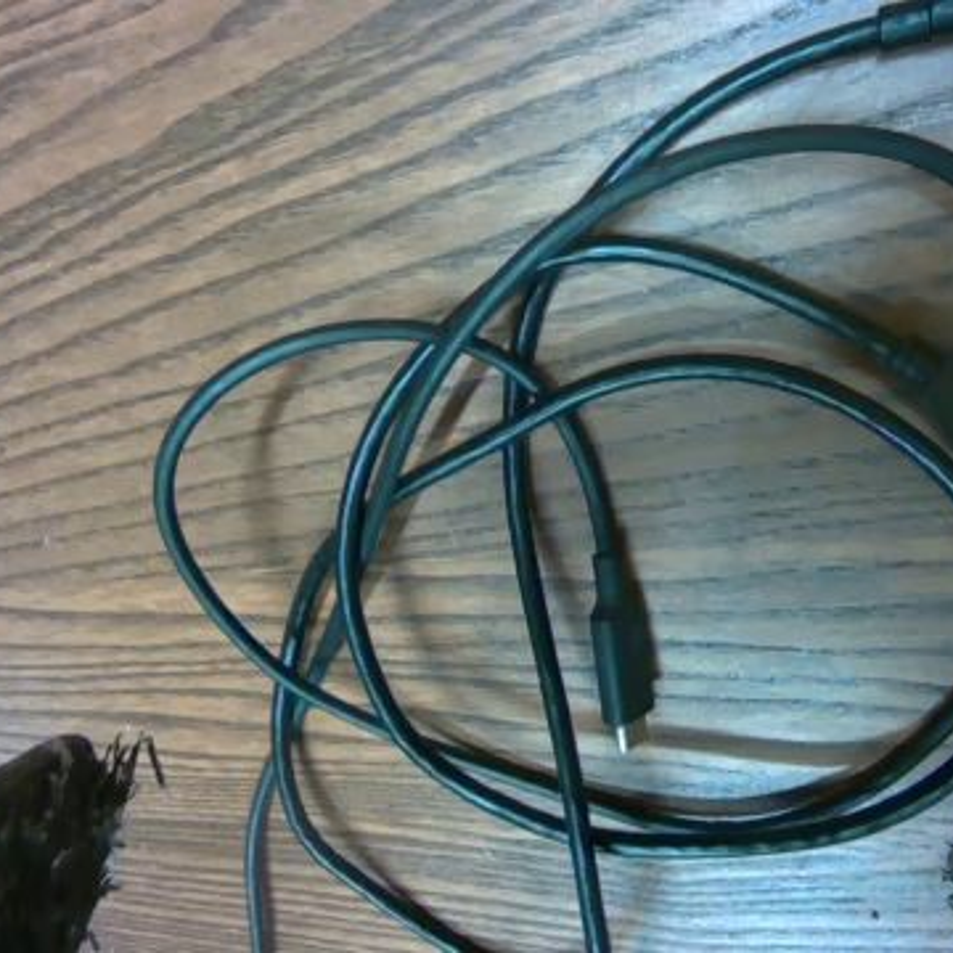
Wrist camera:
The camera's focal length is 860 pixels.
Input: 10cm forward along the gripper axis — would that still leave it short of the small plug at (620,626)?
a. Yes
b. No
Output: b.
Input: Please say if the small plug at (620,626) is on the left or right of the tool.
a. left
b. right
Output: b.
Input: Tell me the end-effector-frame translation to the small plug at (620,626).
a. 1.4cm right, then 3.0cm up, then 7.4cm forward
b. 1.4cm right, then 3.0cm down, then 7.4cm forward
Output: b.
